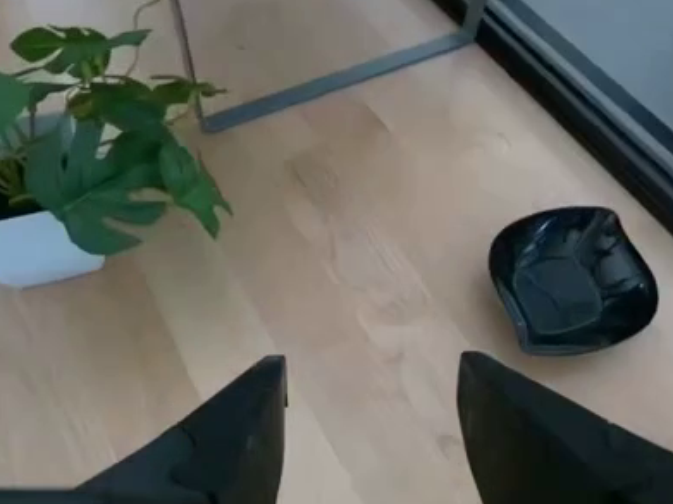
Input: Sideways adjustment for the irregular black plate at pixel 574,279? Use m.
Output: right by 0.132
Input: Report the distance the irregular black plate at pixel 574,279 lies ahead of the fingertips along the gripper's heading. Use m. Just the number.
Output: 0.189
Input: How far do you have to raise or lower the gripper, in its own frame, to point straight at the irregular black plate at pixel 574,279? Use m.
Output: down by 0.051
